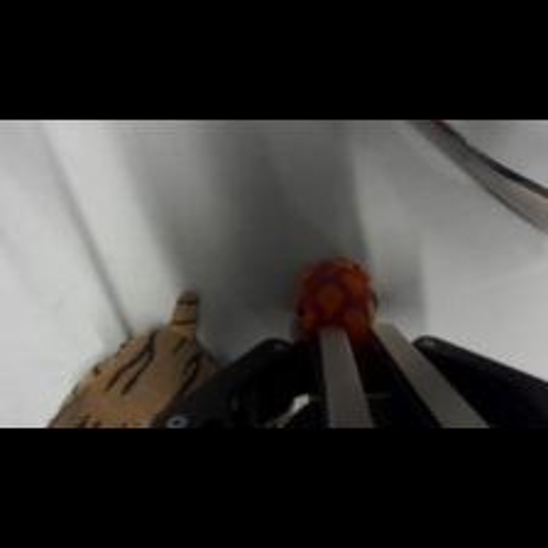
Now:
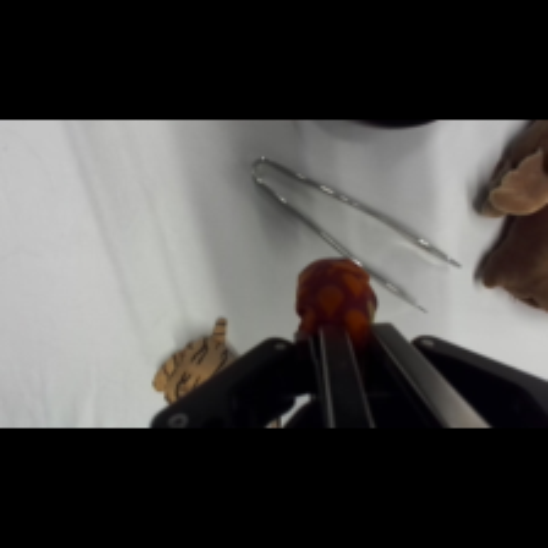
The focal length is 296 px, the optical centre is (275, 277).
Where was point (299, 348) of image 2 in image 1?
on the gripper
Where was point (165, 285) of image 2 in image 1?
[65, 226]
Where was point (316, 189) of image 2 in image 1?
out of view
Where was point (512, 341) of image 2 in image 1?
out of view
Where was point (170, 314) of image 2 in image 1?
[84, 289]
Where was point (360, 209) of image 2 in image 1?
out of view
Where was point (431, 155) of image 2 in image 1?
out of view
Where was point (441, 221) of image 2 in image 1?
out of view
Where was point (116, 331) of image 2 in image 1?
out of view
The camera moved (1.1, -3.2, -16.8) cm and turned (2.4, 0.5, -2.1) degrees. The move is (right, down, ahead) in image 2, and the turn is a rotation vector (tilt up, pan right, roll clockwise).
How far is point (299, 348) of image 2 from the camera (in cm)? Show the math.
Match in image 1: it moves with the camera, so can't triangulate
Depth: about 11.3 cm
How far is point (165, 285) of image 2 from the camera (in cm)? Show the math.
Match in image 1: (65, 226)
Lens distortion: small
Corrected for the turn = (65, 226) rotated by (-2.4, -0.5, 2.1) degrees = (64, 231)
Parallax in x = 64 - 165 = -101 px
Pixels from centre = 64 - 275 = -211 px
Depth = (focal length * move right - pixels from centre * move ahead) / parallax = (296 * 1.1 - (-211) * (-16.8)) / (-101) = (325.6 - 3544.8) / (-101) = -3219.2 / (-101) = 31.9 cm
